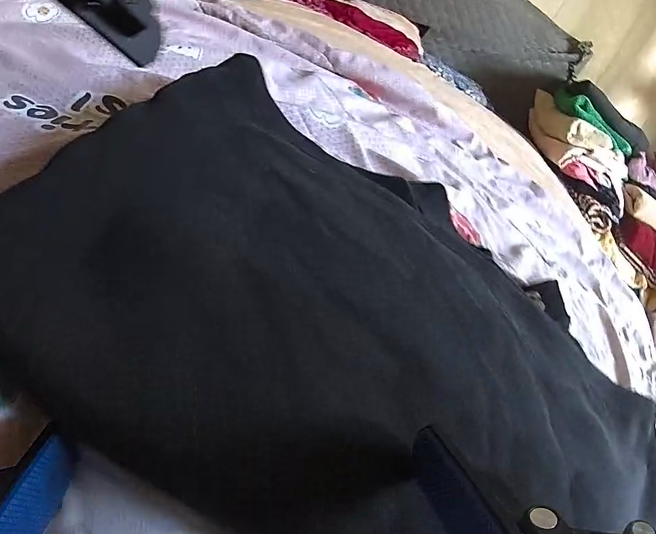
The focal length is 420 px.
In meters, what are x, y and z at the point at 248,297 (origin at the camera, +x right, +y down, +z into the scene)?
(-0.024, 0.009, 0.123)

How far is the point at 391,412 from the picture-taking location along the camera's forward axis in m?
0.120

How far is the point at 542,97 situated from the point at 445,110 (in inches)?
58.00

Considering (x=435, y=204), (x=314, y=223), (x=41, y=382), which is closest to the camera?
(x=41, y=382)

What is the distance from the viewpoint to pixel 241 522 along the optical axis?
0.286 ft

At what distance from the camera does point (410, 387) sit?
0.431 feet

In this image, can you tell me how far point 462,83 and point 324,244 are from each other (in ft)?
5.616

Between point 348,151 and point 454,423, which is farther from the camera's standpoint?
point 348,151

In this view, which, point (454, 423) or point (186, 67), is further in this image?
point (186, 67)

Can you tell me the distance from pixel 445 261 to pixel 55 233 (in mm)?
172

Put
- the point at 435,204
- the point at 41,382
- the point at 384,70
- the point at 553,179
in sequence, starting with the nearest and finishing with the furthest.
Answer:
1. the point at 41,382
2. the point at 435,204
3. the point at 384,70
4. the point at 553,179

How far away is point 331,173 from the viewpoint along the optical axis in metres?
0.212

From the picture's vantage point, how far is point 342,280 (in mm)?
152

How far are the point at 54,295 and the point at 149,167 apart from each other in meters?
0.062

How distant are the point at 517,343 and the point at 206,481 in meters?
0.166

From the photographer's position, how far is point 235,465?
0.297 ft

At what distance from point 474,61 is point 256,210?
1.886 metres

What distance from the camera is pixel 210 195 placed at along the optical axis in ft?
0.467

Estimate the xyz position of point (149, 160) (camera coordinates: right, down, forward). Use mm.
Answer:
(-62, -40, 137)

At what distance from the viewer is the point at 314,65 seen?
0.457 meters

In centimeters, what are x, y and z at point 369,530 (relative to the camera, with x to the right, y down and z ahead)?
(1.4, 6.9, 9.6)

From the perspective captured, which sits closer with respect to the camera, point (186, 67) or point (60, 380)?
point (60, 380)

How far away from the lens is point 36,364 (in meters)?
0.079
